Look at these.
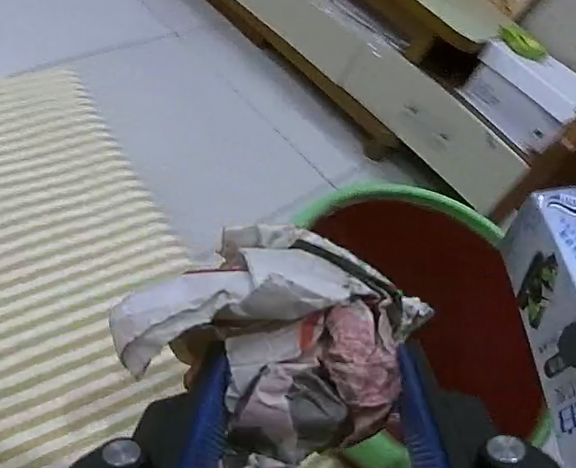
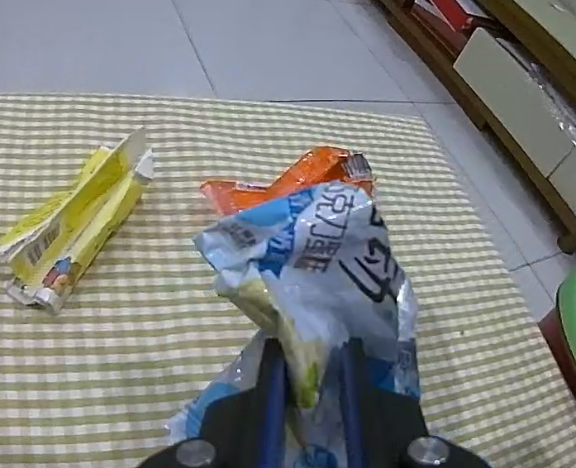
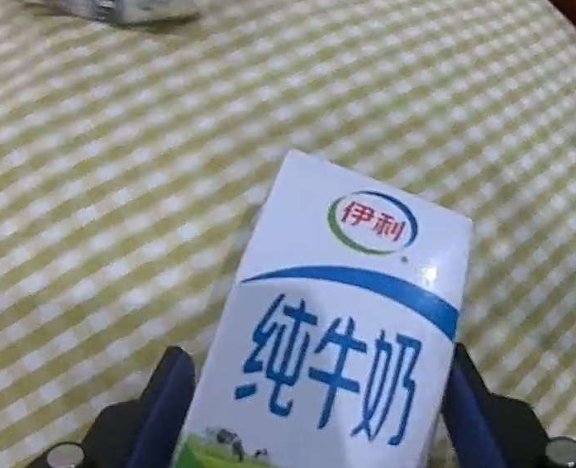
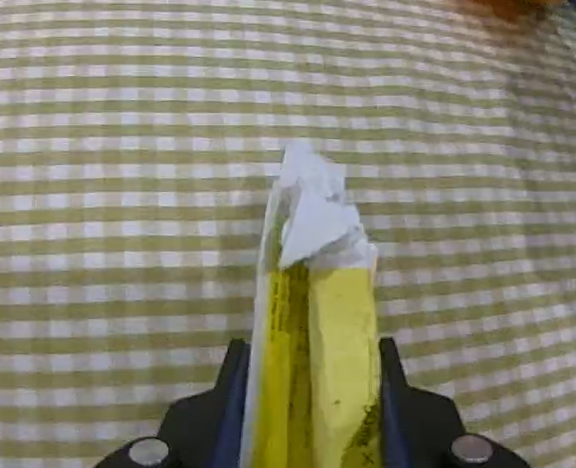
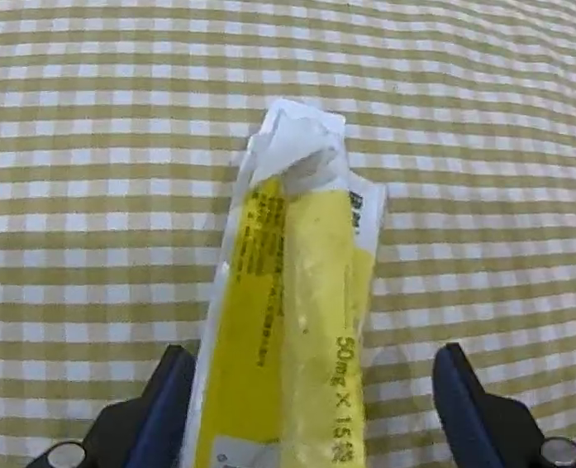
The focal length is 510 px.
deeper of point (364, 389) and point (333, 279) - Point (364, 389).
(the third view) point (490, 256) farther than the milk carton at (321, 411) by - 6.4 centimeters.
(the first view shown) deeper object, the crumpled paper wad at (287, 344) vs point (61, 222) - Point (61, 222).
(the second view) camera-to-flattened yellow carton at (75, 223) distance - 28.8 centimeters.
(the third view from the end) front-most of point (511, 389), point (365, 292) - Point (365, 292).
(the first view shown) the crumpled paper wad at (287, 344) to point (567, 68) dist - 132.5 centimeters.
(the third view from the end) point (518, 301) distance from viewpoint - 15.0 centimeters.
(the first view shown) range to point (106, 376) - 25.9 centimeters.
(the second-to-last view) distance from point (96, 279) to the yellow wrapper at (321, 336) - 7.4 centimeters.
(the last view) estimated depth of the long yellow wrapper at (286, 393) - 10.0 centimeters.
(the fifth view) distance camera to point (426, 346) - 14.2 centimeters.
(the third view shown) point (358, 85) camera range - 17.0 centimeters.
